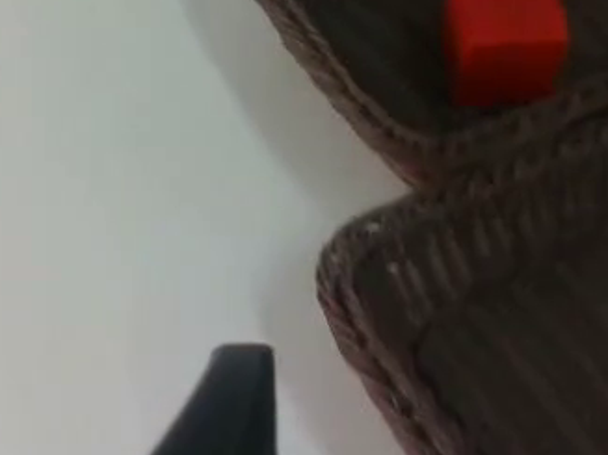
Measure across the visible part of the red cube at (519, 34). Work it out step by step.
True size ≈ 5.8 cm
Opposite edges: (445, 38), (568, 33)
Size in the image = √((568 - 445)² + (38 - 33)²) = 123 px
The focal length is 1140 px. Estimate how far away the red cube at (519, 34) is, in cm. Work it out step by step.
Depth = focal length · true size / size in the image = 1140 · 5.8 / 123 = 53.8 cm
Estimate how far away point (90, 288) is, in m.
0.527
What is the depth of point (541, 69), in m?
0.551
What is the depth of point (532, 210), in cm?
50.9
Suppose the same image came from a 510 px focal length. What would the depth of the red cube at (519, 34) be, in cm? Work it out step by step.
Depth = focal length · true size / size in the image = 510 · 5.8 / 123 = 24.0 cm
